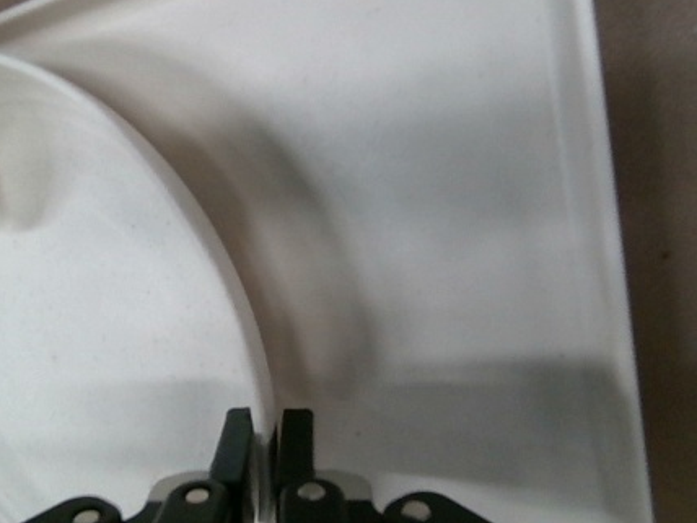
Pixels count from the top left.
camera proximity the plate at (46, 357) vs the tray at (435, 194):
tray
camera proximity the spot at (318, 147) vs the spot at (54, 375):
spot at (318, 147)
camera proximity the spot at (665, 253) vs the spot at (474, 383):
spot at (665, 253)
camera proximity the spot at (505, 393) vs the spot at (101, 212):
spot at (505, 393)
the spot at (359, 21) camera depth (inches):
5.5
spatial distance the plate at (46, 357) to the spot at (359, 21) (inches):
6.2
